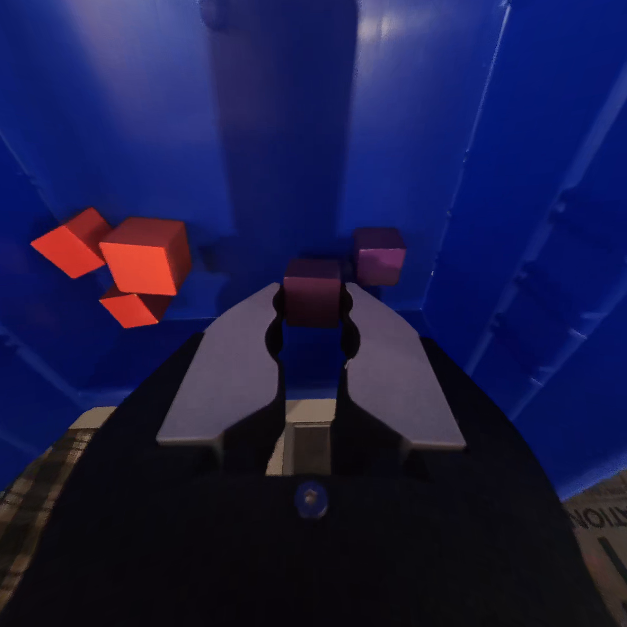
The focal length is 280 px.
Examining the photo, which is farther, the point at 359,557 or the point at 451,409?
the point at 451,409

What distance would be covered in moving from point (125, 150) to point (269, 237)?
0.217 feet

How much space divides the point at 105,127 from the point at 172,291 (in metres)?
0.067

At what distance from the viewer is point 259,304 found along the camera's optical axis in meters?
0.109

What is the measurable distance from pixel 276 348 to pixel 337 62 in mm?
102

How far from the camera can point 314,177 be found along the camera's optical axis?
11.8 cm

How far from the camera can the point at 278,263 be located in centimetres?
14.7

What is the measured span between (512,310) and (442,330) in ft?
0.167

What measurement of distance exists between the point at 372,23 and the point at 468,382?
114 millimetres

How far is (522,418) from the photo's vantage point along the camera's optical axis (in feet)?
0.333

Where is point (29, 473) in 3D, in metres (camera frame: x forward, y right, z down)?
(0.352, -0.354, 0.199)

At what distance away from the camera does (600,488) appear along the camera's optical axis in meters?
1.732

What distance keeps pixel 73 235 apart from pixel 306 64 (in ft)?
0.364

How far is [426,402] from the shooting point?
0.237 ft

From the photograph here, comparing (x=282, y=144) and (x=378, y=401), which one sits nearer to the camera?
(x=378, y=401)

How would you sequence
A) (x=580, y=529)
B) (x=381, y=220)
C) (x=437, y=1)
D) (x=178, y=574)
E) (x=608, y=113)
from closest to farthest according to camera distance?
(x=178, y=574), (x=608, y=113), (x=437, y=1), (x=381, y=220), (x=580, y=529)

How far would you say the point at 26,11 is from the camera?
0.276ft

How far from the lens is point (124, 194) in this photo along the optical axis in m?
0.122

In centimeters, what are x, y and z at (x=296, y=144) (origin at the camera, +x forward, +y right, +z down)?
(11.0, -0.7, -6.8)

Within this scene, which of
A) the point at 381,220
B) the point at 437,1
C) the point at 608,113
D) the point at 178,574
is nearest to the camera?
the point at 178,574

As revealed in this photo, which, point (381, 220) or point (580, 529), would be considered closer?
point (381, 220)

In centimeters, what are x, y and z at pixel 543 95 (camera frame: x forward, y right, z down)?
(7.7, 6.5, -6.2)

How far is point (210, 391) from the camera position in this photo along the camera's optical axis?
74mm
